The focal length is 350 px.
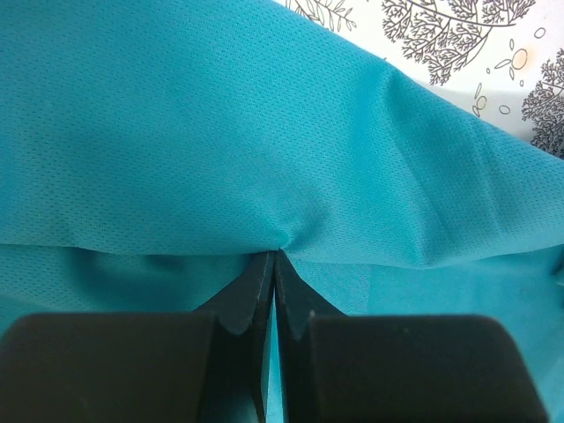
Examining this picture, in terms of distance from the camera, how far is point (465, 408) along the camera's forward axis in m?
0.028

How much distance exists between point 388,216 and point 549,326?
0.209m

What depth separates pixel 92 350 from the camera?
0.031 m

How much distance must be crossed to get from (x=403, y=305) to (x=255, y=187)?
0.124 meters

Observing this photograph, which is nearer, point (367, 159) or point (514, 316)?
point (367, 159)

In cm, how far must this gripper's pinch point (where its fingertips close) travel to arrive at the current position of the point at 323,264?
3.0

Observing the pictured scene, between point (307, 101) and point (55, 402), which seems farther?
point (307, 101)

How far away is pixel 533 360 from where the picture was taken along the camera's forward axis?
268mm

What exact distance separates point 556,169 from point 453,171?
4.0cm

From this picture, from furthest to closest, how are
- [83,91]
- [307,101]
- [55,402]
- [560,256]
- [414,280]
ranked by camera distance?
1. [560,256]
2. [414,280]
3. [307,101]
4. [83,91]
5. [55,402]

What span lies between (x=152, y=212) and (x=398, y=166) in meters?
0.099

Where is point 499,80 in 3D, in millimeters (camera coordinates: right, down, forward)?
(105, -63, 160)

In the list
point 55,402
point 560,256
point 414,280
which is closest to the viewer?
point 55,402

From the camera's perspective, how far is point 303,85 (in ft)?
0.408

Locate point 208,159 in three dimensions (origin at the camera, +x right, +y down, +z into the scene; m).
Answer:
(-0.024, -0.019, 0.122)

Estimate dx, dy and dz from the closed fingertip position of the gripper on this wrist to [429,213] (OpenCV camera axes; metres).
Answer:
(0.070, -0.018, 0.003)

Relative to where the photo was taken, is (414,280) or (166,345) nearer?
(166,345)

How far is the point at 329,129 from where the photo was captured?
0.435ft

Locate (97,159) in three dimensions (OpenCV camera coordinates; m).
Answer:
(-0.057, -0.018, 0.110)

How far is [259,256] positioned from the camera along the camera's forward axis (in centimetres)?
13.1

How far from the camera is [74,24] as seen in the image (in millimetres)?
99

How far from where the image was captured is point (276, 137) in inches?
4.99

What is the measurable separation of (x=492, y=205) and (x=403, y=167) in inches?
1.62

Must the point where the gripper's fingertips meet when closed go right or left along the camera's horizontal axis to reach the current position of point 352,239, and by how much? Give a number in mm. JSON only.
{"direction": "right", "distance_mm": 35}

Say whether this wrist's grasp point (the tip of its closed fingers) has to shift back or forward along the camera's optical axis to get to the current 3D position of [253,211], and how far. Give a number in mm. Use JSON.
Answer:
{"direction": "back", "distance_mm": 18}

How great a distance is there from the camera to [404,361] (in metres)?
0.031
